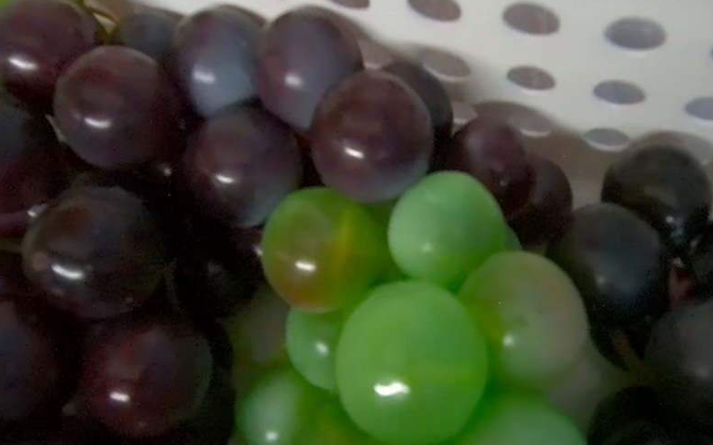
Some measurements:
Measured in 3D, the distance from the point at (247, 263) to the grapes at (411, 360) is 0.045 m.
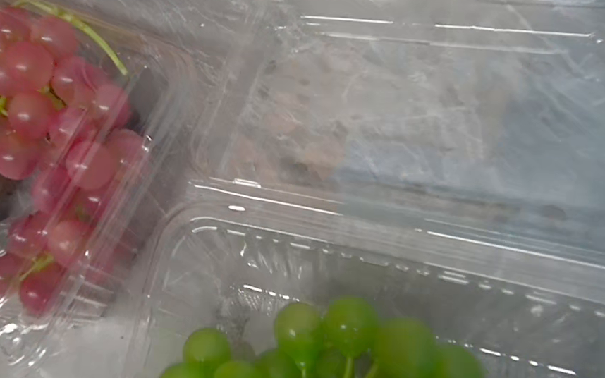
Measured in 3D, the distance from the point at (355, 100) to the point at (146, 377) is 0.155 m.
